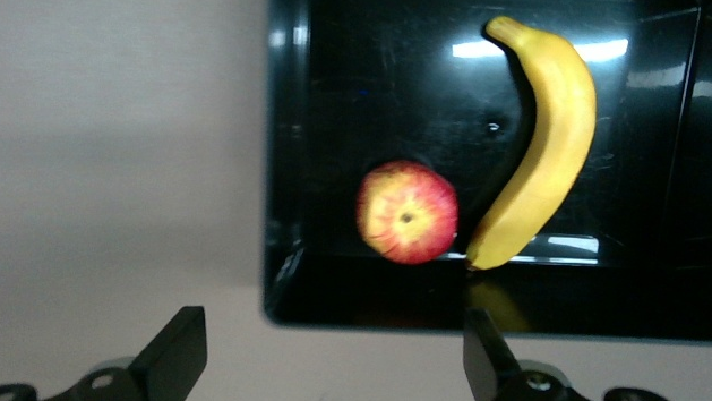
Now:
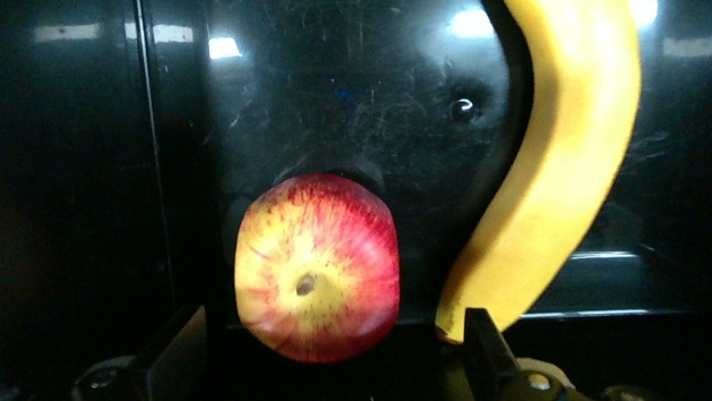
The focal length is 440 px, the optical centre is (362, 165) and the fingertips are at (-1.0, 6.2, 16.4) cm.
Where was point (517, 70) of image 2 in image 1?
[526, 109]
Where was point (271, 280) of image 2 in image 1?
[390, 213]
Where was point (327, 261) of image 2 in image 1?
[421, 205]
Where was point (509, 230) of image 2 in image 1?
[516, 201]
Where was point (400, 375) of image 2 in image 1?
[444, 283]
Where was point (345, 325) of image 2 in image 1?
[426, 242]
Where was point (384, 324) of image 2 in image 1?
[446, 243]
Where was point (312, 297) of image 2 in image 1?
[411, 224]
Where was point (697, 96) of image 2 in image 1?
[632, 135]
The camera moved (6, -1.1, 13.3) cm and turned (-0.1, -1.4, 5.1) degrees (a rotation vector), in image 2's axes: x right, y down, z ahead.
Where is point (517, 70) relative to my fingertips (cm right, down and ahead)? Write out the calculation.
Same point in image 1: (526, 109)
Lens distortion: small
With the camera's turn undone = (526, 109) rotated by (0.1, 1.4, -5.1) degrees = (533, 93)
Shift in y = 93 - 70 = 23 px
Pixels from centre = 93 - 165 = -72 px
Depth = (focal length × move down - pixels from centre × move ahead) / shift = (440 × (-1.1) - (-72) × 13.3) / 23 = (-484 - (-957.6)) / 23 = 473.6 / 23 = 20.6 cm
Right of the camera = (x - centre x) × depth / focal length = (517 - 362) × 20.6 / 440 = 7.3 cm
Down from the camera = (y - centre y) × depth / focal length = (70 - 165) × 20.6 / 440 = -4.4 cm
From the fingertips = (right, down, depth) - fingertips = (7.3, -4.4, 20.6) - (-1.0, 6.2, 16.4) = (8.3, -10.6, 4.2) cm
Between the fingers? no
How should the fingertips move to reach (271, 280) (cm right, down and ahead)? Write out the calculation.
Same point in image 1: (390, 213)
Lens distortion: small
With the camera's turn undone = (390, 213) rotated by (0.1, 1.4, -5.1) degrees = (405, 209)
Shift in x = 405 - 271 = 134 px
Pixels from centre = 405 - 362 = 43 px
Depth = (focal length × move right - pixels from centre × move ahead) / shift = (440 × 6 - 43 × 13.3) / 134 = (2640 - 571.9) / 134 = 2068.1 / 134 = 15.4 cm
Right of the camera = (x - centre x) × depth / focal length = (271 - 362) × 15.4 / 440 = -3.2 cm
Down from the camera = (y - centre y) × depth / focal length = (280 - 165) × 15.4 / 440 = 4.0 cm
From the fingertips = (right, down, depth) - fingertips = (-3.2, 4.0, 15.4) - (-1.0, 6.2, 16.4) = (-2.2, -2.2, -1.0) cm
Between the fingers? no
